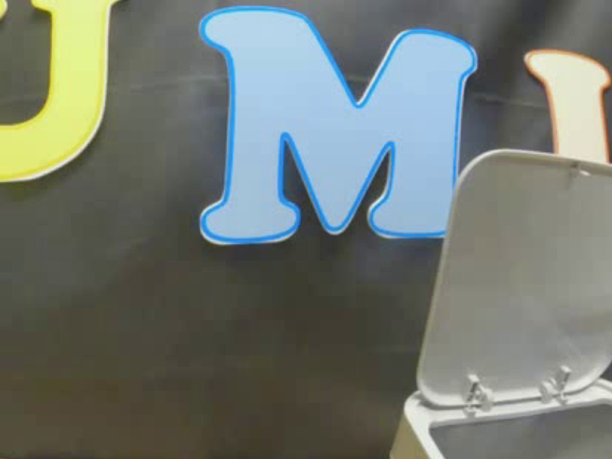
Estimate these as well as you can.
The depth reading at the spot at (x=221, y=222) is 53.4 cm.
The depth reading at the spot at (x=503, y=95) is 59.7 cm.
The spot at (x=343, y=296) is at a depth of 56.2 cm.
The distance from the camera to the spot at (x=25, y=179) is 50.9 cm.
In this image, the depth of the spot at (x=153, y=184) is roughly 53.7 cm.
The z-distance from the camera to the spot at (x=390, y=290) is 56.4 cm.
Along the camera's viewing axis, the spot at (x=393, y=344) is 57.0 cm out.
